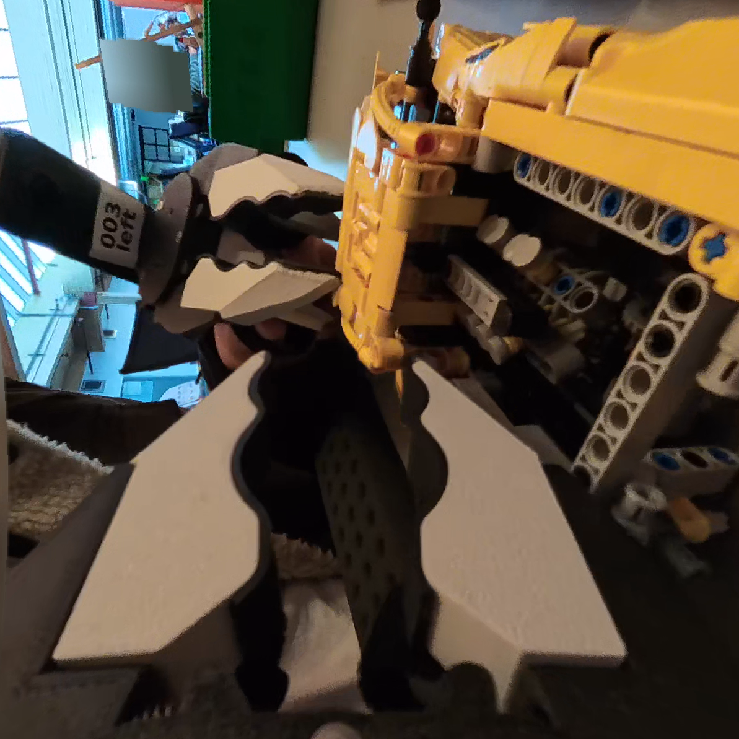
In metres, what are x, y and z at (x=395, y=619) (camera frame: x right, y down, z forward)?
(0.013, 0.136, 0.259)

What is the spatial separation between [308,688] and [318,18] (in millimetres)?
583

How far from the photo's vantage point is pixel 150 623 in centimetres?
6.2

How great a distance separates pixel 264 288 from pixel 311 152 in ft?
1.290

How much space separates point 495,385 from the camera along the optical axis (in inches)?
6.06

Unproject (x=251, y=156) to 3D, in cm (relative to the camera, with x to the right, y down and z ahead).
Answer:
(-5.4, -9.3, 23.0)

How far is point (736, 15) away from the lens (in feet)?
0.403

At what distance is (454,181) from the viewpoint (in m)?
0.140

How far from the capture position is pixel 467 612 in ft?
0.213

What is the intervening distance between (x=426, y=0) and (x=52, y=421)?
0.379 meters

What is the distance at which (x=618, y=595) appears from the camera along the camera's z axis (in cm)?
6.9

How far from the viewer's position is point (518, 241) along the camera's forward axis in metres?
0.132

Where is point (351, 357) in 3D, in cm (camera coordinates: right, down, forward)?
(-1.6, -0.7, 39.7)

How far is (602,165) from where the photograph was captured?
0.309 feet

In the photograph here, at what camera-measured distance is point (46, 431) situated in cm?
37.5
